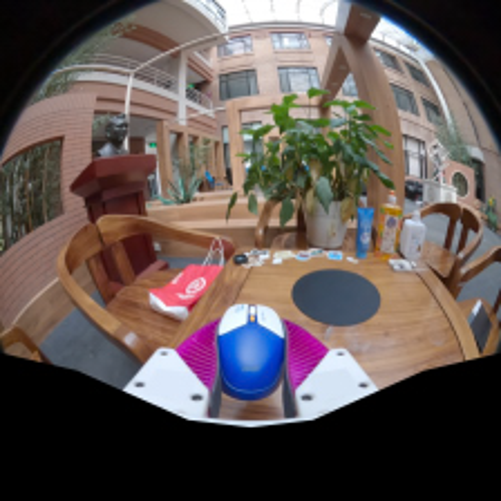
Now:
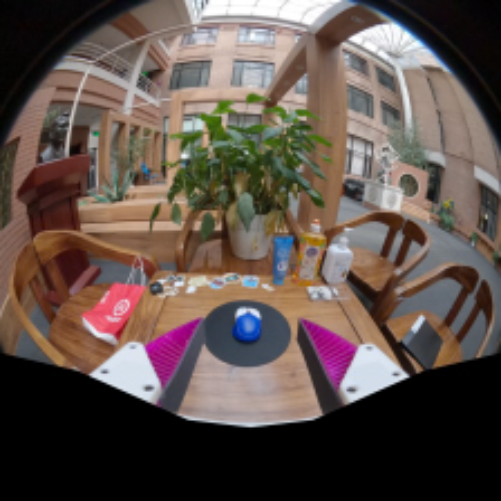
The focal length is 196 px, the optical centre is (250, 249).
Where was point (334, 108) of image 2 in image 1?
[384, 102]
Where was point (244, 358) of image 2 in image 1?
[338, 318]
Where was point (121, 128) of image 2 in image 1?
[179, 138]
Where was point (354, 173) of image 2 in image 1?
[412, 174]
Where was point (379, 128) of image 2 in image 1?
[426, 126]
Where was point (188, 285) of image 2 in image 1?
[274, 257]
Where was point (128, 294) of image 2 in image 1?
[204, 273]
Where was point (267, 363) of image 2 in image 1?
[360, 323]
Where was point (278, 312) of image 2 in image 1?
[365, 278]
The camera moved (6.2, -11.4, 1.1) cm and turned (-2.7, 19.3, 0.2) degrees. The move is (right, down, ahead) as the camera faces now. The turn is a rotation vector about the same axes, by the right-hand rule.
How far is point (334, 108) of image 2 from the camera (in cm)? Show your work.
Match in image 1: (384, 102)
Lens distortion: too large to triangulate
Estimated depth: about 122.4 cm
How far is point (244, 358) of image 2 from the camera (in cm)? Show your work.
Match in image 1: (338, 318)
Lens distortion: too large to triangulate
Estimated depth: about 36.6 cm
